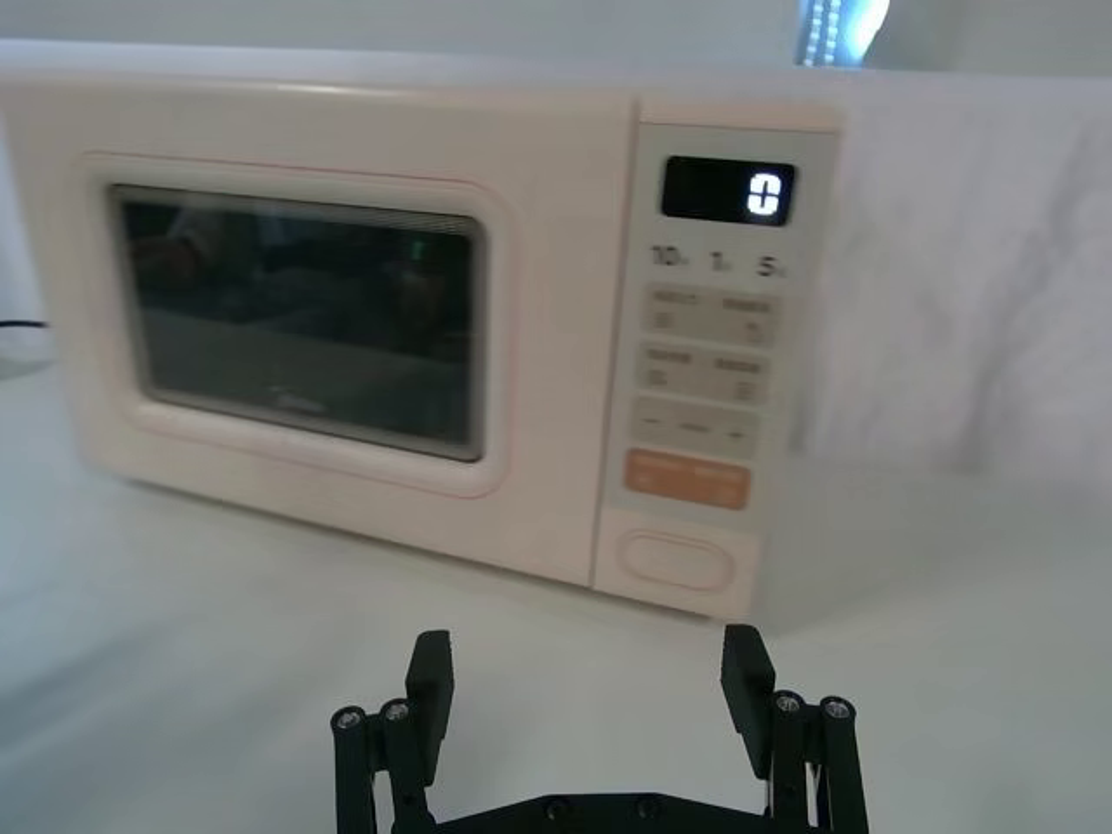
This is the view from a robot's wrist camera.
Query: What's the black display at pixel [704, 190]'s width (cm)? Just the number.
Result: 2.3
Query: Figure out whether the black display at pixel [704, 190] or the button at pixel [657, 473] is nearer the camera.
Result: black display
Query: longest dimension the black display at pixel [704, 190]
Use cm. Just the number.
Result: 5.1
Query: Kindly provide the distance between the black display at pixel [704, 190] and the button at pixel [657, 473]. Use cm. Just the number.
Result: 12.9
